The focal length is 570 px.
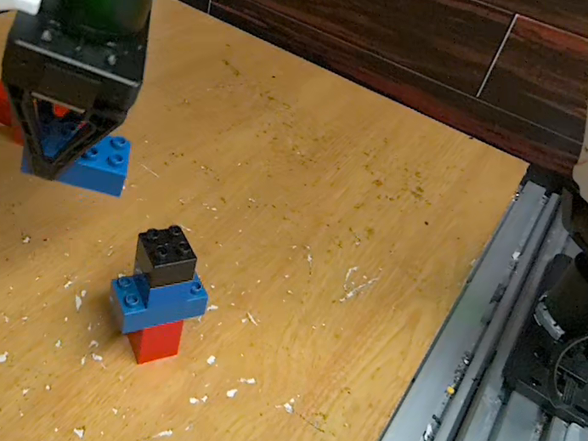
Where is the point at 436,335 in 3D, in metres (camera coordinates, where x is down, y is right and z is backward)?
(0.089, 0.111, -0.534)

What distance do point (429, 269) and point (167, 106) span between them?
0.33 meters

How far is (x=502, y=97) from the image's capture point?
81.3 centimetres

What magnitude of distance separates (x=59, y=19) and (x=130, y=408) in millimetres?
252

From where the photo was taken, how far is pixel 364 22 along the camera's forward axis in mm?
837

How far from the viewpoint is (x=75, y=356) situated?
0.40m

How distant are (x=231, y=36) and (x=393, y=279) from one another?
1.543 feet

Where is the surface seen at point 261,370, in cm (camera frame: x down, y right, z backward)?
(10.6, -2.9, -44.6)

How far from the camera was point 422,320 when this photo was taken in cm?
54.0

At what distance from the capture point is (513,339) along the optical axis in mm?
558

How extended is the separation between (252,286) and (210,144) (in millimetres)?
202

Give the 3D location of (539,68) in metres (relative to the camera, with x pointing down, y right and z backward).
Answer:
(-0.177, 0.283, -0.781)

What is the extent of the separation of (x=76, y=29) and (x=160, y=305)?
19.5 centimetres

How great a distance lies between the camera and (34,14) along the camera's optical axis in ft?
0.79

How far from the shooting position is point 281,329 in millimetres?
482

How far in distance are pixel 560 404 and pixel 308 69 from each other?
20.34 inches

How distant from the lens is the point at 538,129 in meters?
0.81

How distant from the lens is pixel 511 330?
0.57m
